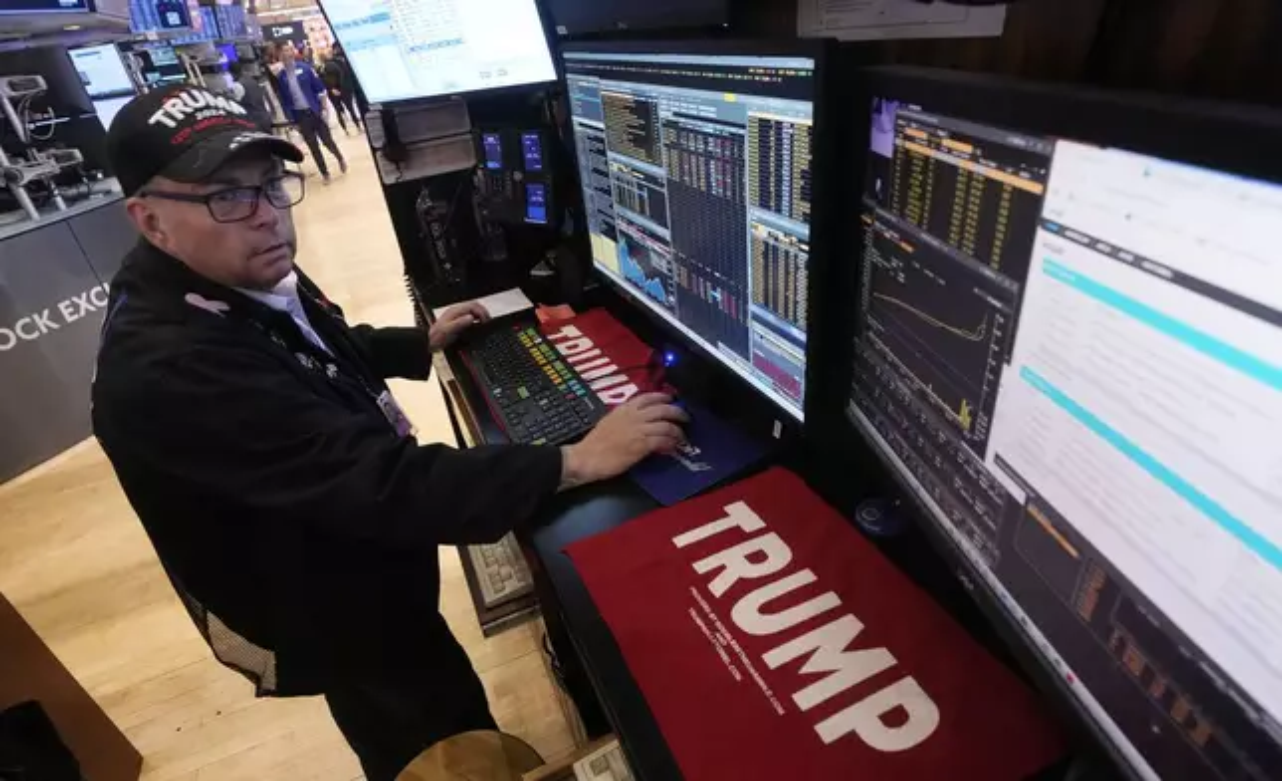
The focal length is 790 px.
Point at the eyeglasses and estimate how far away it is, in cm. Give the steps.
Location: (243, 198)
Edge pixels: (142, 196), (303, 192)
Size in pixels = √((303 - 142)² + (196 - 192)²) = 161 px
Real size ≈ 19.9 cm
Distance from the camera = focal length · real size / size in pixels = 790 · 19.9 / 161 = 97.6 cm
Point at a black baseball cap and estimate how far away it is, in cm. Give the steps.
Location: (184, 136)
Edge pixels: (108, 142), (301, 150)
Size in pixels = √((301 - 108)² + (150 - 142)²) = 193 px
Real size ≈ 22.8 cm
Distance from the camera = focal length · real size / size in pixels = 790 · 22.8 / 193 = 93.3 cm
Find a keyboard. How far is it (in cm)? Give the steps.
Location: (532, 385)
Edge pixels: (476, 335), (582, 435)
Size in pixels = √((582 - 476)² + (435 - 335)²) = 146 px
Real size ≈ 21.4 cm
Distance from the camera = focal length · real size / size in pixels = 790 · 21.4 / 146 = 115.8 cm
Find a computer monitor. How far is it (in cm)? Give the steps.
Location: (705, 196)
Edge pixels: (645, 44), (793, 415)
Size in pixels = √((793 - 645)² + (415 - 44)²) = 399 px
Real size ≈ 47.2 cm
Distance from the camera = focal length · real size / size in pixels = 790 · 47.2 / 399 = 93.5 cm
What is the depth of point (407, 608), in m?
1.151
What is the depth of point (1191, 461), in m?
0.475
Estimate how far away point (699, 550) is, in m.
0.844
